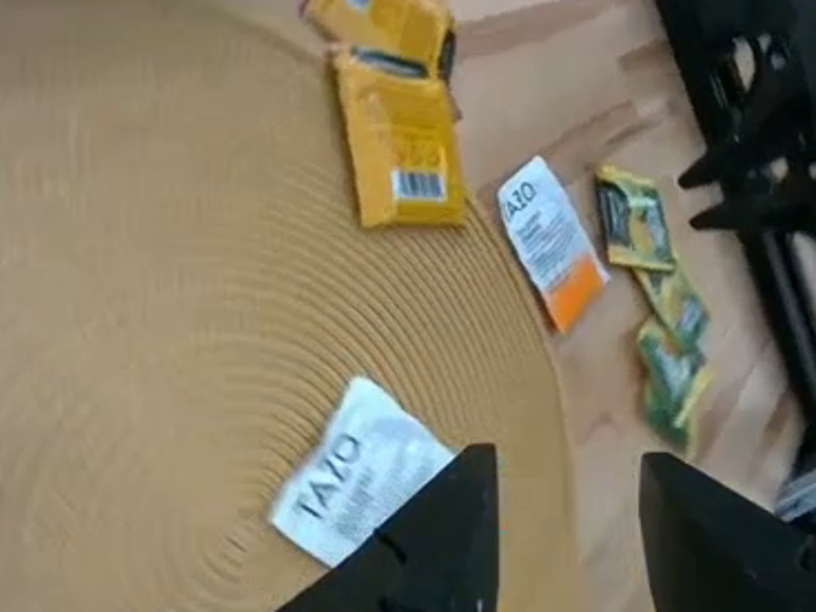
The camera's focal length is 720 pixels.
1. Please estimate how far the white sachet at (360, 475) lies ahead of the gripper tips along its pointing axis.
about 5.4 inches
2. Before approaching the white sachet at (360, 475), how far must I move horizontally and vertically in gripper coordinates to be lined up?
2.6 inches to the left / 3.0 inches down
